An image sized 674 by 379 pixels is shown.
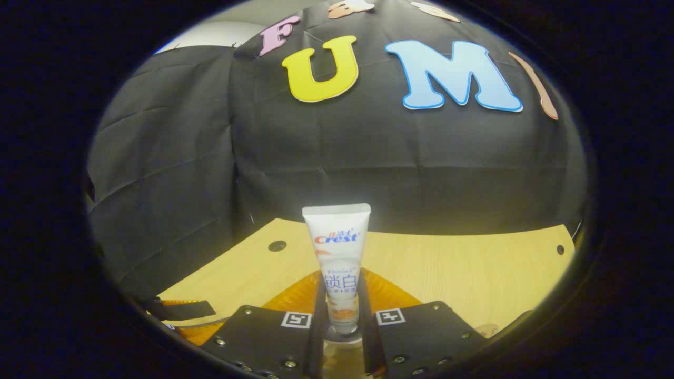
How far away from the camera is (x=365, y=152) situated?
1.620 ft

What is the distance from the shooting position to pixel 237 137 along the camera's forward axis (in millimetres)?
757

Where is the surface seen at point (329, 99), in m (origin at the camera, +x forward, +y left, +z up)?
(0.483, 0.029, 0.355)

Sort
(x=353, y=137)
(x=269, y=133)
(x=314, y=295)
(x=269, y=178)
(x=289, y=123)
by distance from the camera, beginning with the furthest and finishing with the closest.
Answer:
(x=269, y=178) → (x=269, y=133) → (x=289, y=123) → (x=353, y=137) → (x=314, y=295)

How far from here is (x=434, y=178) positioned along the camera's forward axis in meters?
0.417

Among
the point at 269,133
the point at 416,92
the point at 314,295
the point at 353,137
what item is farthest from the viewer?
the point at 269,133

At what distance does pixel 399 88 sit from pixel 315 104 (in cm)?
28.9

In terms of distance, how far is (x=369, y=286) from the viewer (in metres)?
0.111

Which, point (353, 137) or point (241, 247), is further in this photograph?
point (353, 137)

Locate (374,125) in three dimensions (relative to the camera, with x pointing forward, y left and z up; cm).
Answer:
(45.3, -10.4, 22.8)

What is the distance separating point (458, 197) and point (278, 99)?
76.2cm

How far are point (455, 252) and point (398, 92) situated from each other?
0.501 meters

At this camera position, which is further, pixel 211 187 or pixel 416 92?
pixel 211 187

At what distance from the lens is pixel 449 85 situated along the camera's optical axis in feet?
0.963

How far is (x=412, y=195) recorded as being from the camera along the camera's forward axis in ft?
1.527

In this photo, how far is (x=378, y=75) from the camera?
0.383 meters

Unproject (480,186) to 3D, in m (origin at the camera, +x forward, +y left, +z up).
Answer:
(0.349, -0.394, 0.024)

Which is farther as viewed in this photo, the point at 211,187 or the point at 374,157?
the point at 211,187

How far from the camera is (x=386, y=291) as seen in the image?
99 mm

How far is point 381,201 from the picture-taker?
1.701ft

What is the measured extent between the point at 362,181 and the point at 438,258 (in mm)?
338

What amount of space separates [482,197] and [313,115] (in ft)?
2.022

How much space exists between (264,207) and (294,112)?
1.733ft
